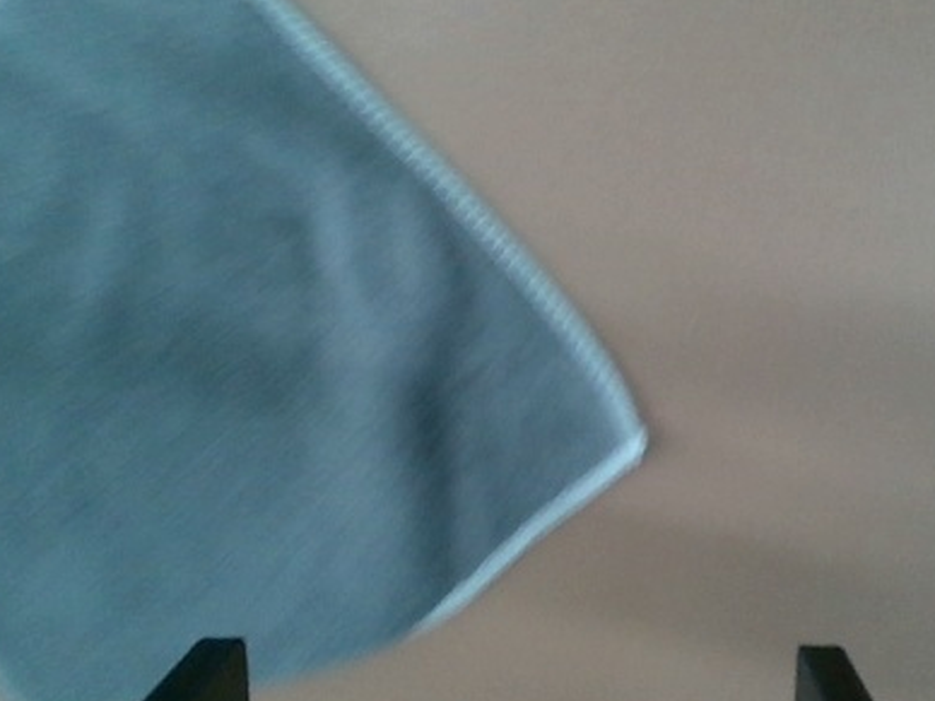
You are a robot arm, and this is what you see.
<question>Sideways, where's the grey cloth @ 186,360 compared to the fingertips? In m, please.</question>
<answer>Should be 0.119 metres left.</answer>
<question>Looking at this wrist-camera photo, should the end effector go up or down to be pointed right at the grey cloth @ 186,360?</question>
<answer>Up, as the camera sees it.</answer>
